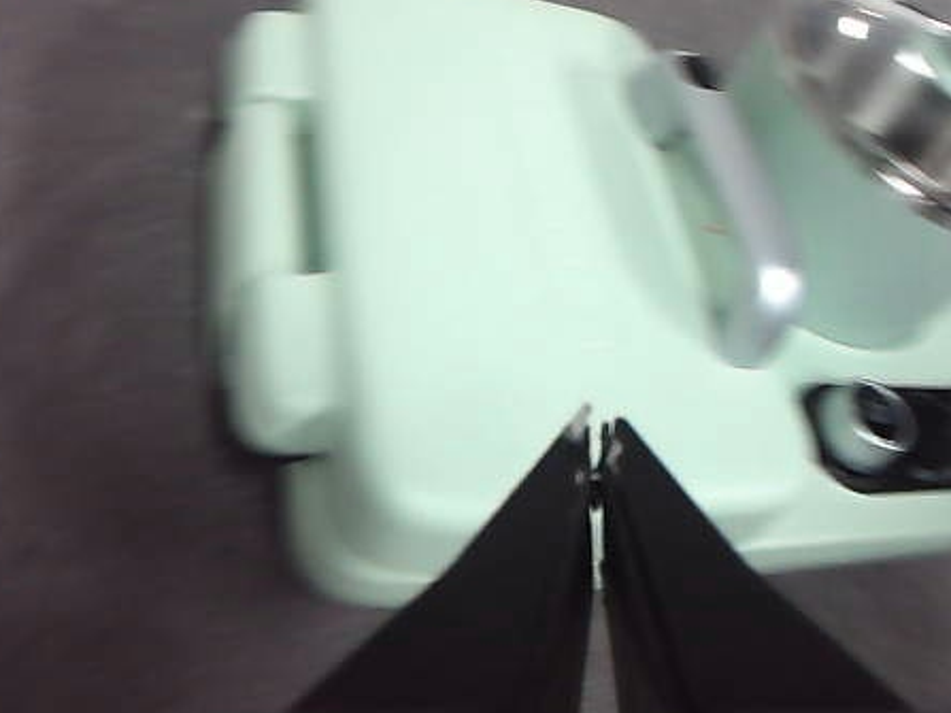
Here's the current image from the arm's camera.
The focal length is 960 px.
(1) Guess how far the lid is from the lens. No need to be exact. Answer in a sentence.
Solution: The lid appears at a camera distance of 42 centimeters.
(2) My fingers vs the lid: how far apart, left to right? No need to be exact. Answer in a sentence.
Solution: Seen from the wrist camera, the lid is offset from the fingertips by 14 centimeters to the right.
